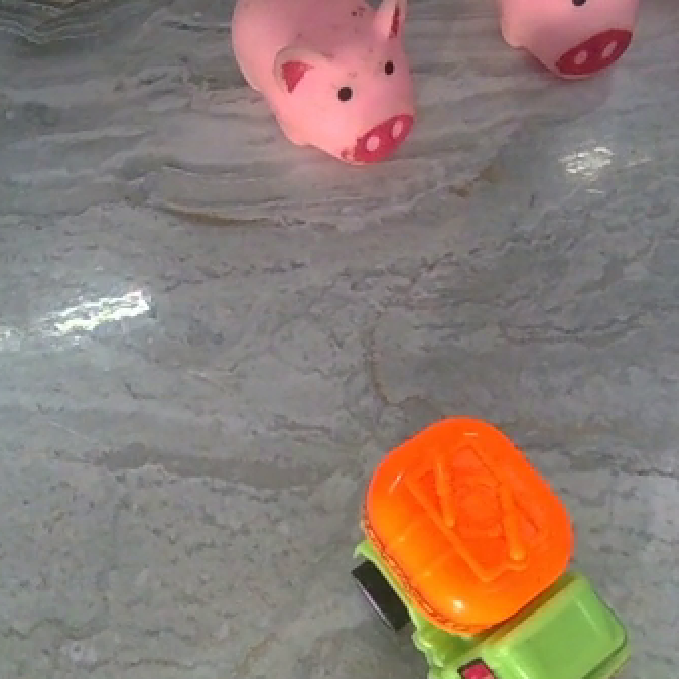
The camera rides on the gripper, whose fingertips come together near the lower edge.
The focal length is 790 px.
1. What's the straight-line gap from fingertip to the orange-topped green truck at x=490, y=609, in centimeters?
2.9 cm away.
